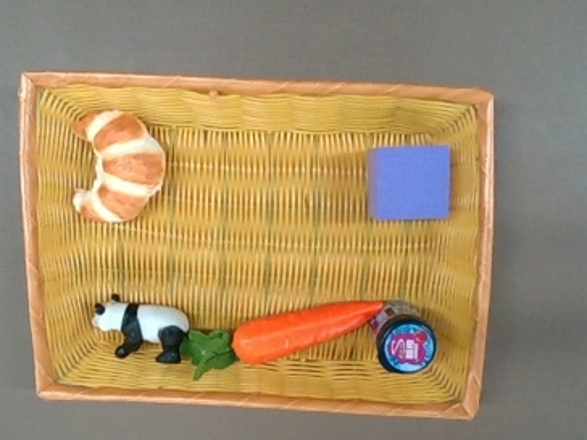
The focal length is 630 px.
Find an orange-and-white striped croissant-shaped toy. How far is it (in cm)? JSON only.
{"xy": [129, 157], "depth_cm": 53.5}
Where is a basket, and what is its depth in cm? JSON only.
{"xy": [258, 229], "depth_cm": 59.0}
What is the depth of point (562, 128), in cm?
57.6
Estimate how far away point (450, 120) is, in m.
0.54
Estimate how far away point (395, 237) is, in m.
0.59
